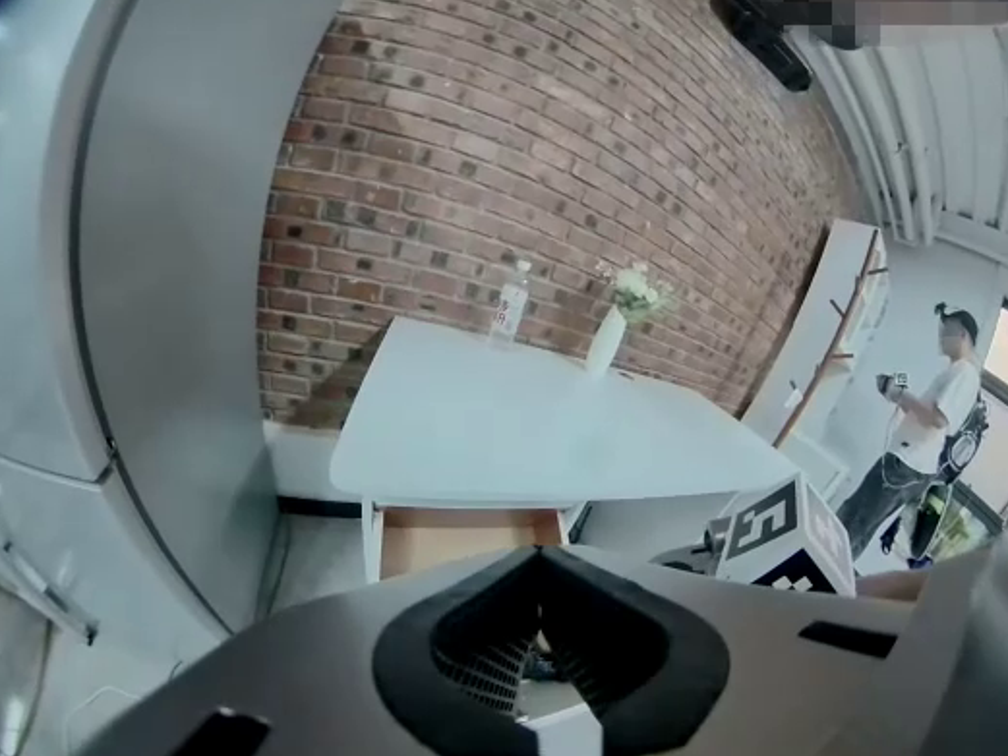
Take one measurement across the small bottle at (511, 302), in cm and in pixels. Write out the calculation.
Actual size ≈ 21.0 cm
Edge pixels: (500, 342), (524, 259)
Apparent size = √((524 - 500)² + (342 - 259)²) = 86 px
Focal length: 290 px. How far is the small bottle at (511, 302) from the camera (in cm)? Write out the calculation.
Depth = focal length · actual size / apparent size = 290 · 21.0 / 86 = 70.8 cm
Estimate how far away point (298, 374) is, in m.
0.685
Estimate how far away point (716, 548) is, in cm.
17.5
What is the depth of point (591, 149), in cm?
63.6
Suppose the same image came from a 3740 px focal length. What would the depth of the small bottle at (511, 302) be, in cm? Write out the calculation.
Depth = focal length · actual size / apparent size = 3740 · 21.0 / 86 = 913.3 cm
